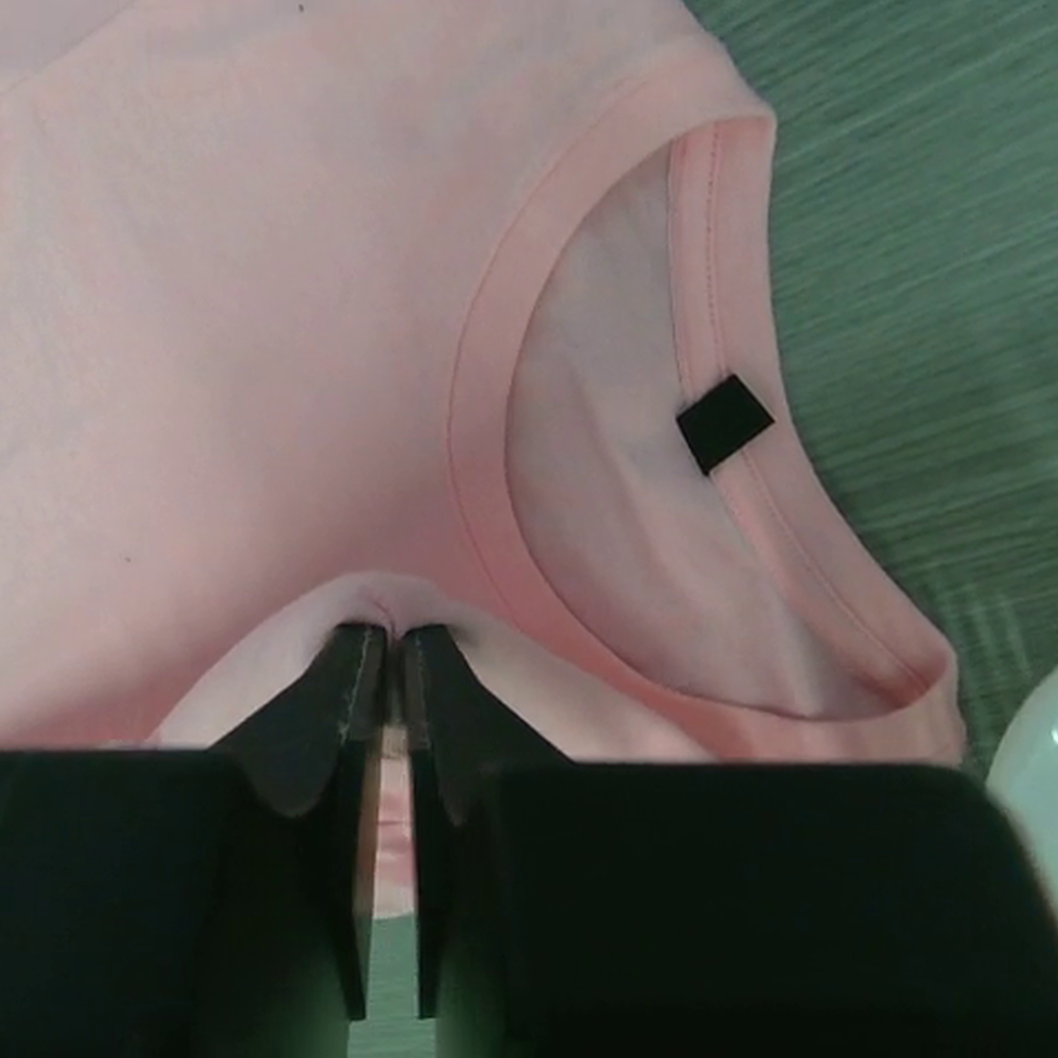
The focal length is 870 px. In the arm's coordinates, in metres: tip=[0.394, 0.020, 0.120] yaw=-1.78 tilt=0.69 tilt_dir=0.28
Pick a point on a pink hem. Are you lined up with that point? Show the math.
Pink hem: at (687, 89)
Spot straight below the gripper: (532, 496)
Gap right in the picture ≈ 0.033 m
Gap up in the picture ≈ 0.102 m
Picture right, in the arm's axes = (cos(yaw), sin(yaw)) = (cos(-1.78), sin(-1.78)) = (-0.208, -0.978)
Picture up, in the arm's axes = (-sin(yaw), cos(yaw)) = (0.978, -0.208)
Move = gap right × picture right + gap up × picture up = 0.033 × (-0.208, -0.978) + 0.102 × (0.978, -0.208) = (0.093, -0.053) m
New position = tip + move = (0.394, 0.020) + (0.093, -0.053) = (0.487, -0.033) m
Length of the move = √(0.093² + (-0.053)²) = 0.107 m
Lined up (within 0.02 m)? 0.107 ≥ 0.02, so no
